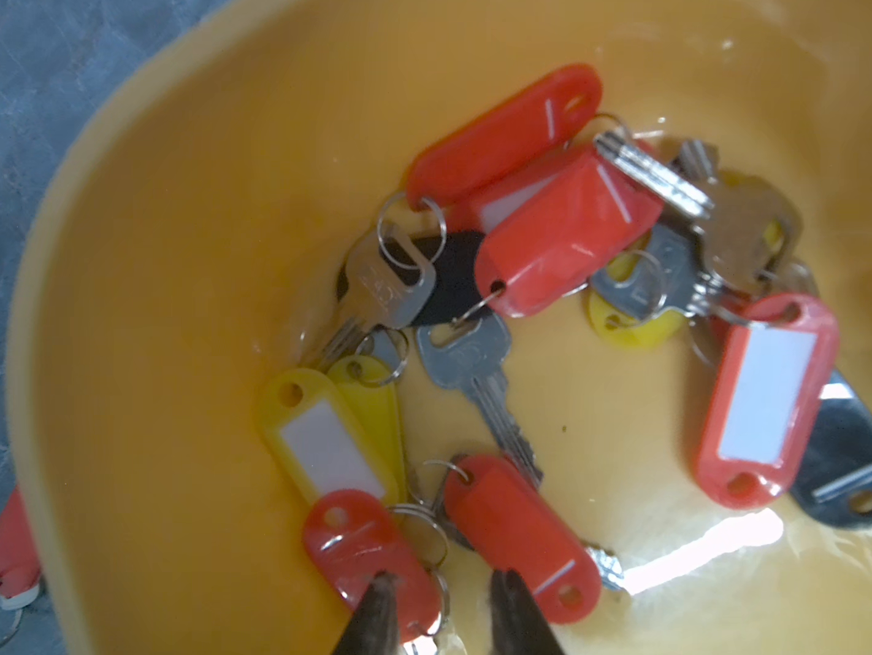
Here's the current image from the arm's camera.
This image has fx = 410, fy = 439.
Depth aside, aligning with the red tag seen at (543,116) needs a move of 2 centimeters to the right and 9 centimeters up.
Ignoring sideways offset, the red tag seen at (543,116) is ahead of the fingertips along the gripper's axis by 4 centimeters.
The red-tagged key seen at (502,515) lies roughly 2 centimeters from the fingertips.
